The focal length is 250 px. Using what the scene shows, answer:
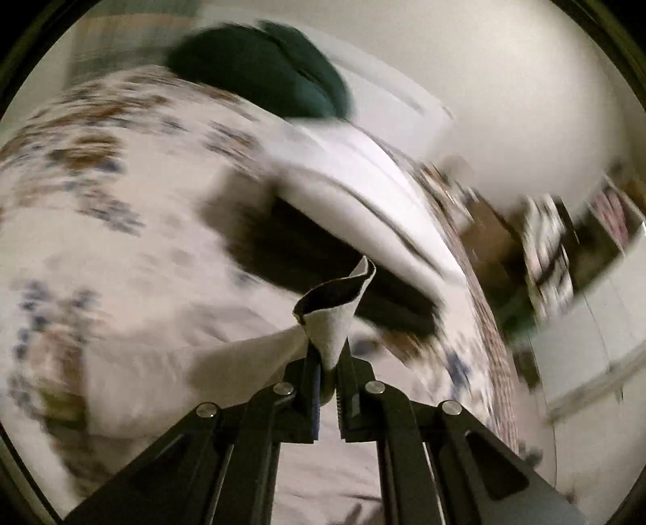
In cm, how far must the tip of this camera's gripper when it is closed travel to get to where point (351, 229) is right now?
16.2

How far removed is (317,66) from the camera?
78.9 centimetres

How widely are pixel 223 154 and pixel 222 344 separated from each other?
0.390 m

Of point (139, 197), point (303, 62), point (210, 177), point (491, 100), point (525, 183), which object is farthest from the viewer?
point (525, 183)

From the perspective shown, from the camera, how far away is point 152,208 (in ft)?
0.939

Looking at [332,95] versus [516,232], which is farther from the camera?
[516,232]

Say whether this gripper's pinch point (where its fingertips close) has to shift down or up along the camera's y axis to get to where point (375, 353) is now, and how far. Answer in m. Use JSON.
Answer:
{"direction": "down", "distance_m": 0.078}

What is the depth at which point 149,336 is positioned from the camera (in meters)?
0.203

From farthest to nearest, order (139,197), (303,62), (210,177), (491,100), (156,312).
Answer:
(491,100) → (303,62) → (210,177) → (139,197) → (156,312)

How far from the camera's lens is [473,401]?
361mm

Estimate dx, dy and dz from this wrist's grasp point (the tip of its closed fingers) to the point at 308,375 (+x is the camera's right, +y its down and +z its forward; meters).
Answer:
(-0.006, 0.002, -0.046)

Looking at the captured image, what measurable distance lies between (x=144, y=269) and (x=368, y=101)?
1.454 m

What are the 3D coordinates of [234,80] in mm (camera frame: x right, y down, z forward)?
(-330, -695, 658)

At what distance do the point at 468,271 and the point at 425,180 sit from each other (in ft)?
2.407

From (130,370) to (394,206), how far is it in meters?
0.353

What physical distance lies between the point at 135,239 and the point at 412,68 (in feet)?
5.309

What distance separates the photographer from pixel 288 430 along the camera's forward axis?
0.062m

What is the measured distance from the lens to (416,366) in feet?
1.147

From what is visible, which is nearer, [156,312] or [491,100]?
[156,312]

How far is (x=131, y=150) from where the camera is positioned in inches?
12.59

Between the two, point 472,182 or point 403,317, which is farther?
point 472,182

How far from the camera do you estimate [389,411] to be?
6.4 cm

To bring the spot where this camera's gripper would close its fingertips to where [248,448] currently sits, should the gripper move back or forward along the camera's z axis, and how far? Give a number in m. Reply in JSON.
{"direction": "back", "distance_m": 0.081}

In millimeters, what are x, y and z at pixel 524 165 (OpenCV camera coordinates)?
(1588, -847, 1356)

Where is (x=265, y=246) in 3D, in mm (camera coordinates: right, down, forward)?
(-78, -33, 319)

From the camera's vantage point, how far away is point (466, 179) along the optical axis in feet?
5.086

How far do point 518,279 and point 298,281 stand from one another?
5.828 ft
